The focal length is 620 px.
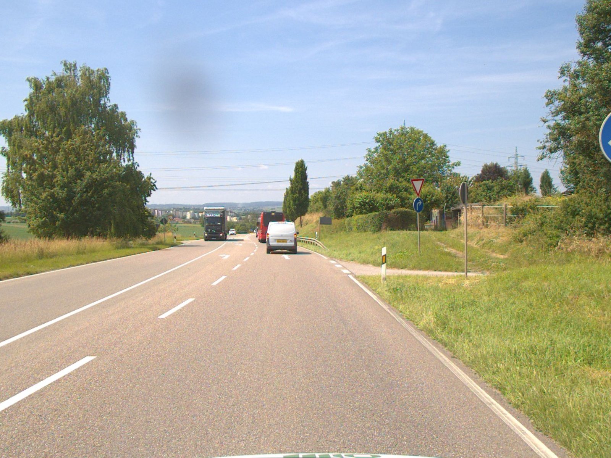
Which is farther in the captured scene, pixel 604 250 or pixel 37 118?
pixel 37 118

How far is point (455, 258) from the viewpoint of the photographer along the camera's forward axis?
24.5m

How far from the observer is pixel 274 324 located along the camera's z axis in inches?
394

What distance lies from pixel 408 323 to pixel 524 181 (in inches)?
2571

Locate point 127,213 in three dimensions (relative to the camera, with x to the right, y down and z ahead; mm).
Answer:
(-14299, -1215, 49345)

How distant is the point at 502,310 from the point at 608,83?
1635cm

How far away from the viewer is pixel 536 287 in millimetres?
12780

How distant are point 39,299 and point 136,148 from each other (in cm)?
4248

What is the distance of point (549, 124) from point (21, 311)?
21566 mm

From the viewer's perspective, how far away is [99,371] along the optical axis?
6615 millimetres

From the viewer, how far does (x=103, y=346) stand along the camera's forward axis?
803 centimetres

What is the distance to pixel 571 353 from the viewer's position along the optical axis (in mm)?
7071

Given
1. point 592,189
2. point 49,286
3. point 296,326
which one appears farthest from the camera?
point 592,189

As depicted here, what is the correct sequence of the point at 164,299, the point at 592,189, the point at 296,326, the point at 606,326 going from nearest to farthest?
1. the point at 606,326
2. the point at 296,326
3. the point at 164,299
4. the point at 592,189

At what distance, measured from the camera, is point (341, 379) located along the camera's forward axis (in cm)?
628

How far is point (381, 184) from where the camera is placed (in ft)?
235

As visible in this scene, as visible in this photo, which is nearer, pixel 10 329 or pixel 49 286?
pixel 10 329

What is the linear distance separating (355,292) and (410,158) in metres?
60.7

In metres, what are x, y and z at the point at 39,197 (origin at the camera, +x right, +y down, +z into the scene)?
(-17.72, -2.03, 40.94)

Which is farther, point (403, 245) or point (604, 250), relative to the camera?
point (403, 245)

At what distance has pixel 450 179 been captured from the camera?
65.2 meters

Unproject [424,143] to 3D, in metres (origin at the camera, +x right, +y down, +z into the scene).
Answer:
(14.19, -9.67, 73.36)

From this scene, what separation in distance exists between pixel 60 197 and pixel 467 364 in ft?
121
